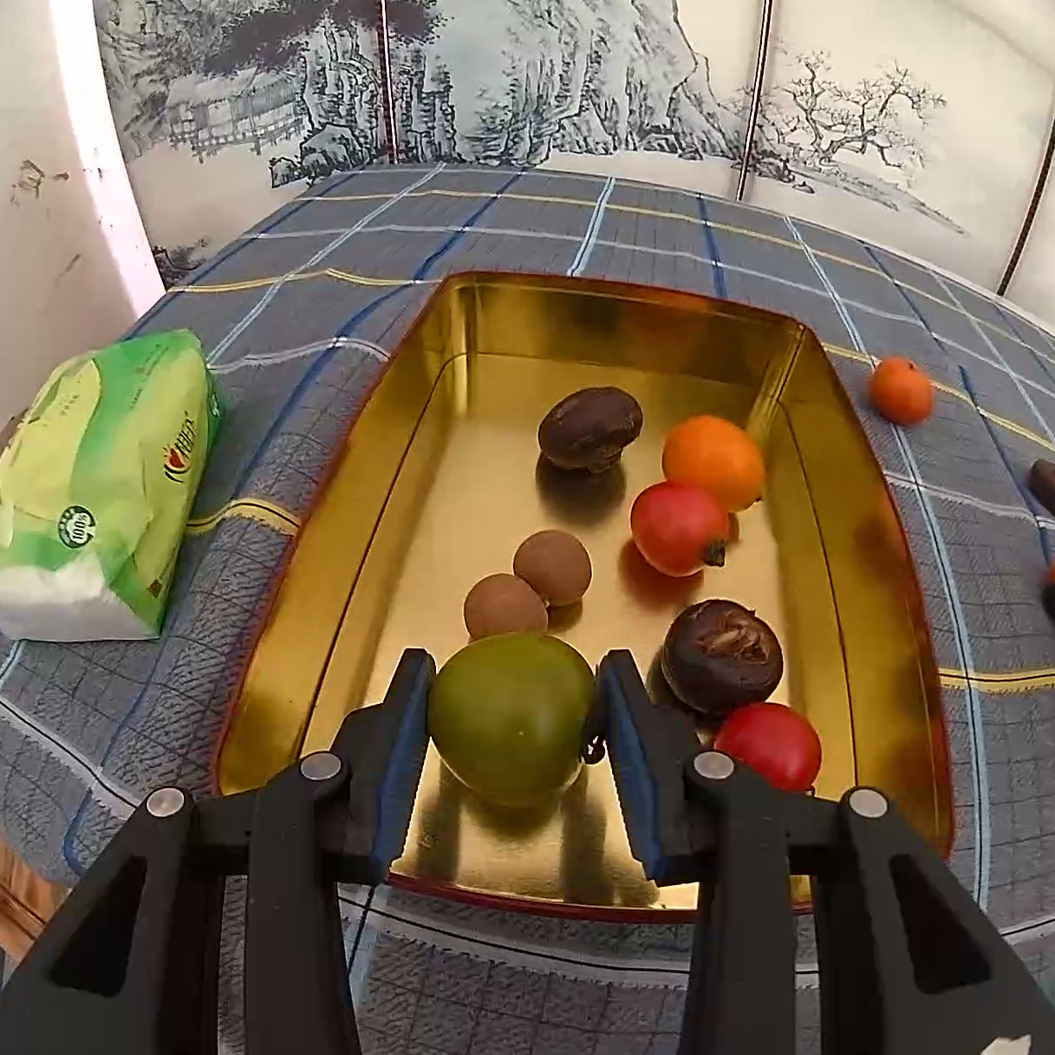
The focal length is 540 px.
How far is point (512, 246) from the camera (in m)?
0.368
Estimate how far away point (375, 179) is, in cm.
52.2
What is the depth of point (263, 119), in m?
0.541
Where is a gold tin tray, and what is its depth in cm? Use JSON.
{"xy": [433, 498], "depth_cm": 20.8}
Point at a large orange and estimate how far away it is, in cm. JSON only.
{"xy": [706, 451], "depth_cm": 18.1}
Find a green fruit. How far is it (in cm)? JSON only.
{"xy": [510, 700], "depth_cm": 10.0}
